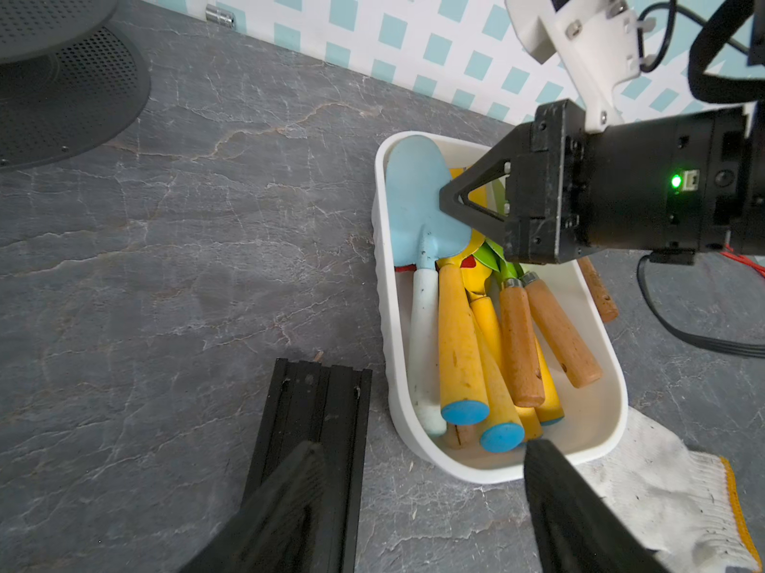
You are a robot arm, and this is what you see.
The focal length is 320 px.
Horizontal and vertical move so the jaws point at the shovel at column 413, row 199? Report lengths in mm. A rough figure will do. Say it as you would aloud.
left by four millimetres; up by thirty millimetres
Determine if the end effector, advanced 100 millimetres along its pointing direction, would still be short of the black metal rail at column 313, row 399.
no
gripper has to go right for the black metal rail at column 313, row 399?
no
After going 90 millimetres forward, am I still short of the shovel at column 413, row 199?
yes
